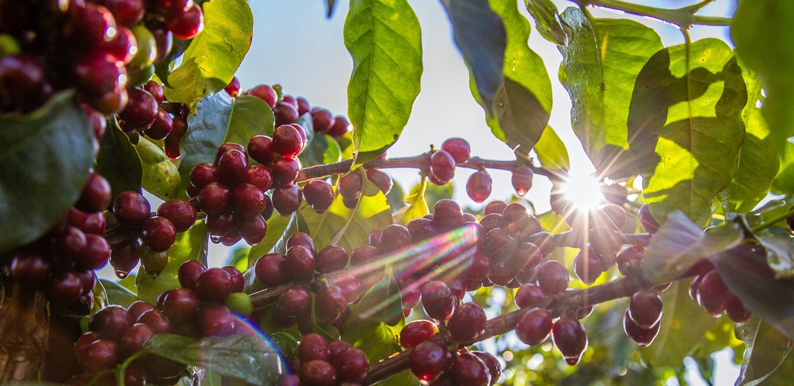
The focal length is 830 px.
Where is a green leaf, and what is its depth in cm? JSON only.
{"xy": [689, 124], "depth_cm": 32.9}
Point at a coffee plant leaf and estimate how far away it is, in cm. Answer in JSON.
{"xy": [599, 99], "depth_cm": 34.2}
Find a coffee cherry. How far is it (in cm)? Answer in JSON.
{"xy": [570, 339], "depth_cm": 28.8}
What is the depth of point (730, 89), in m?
0.328
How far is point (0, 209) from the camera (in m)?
0.213
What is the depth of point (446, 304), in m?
0.299
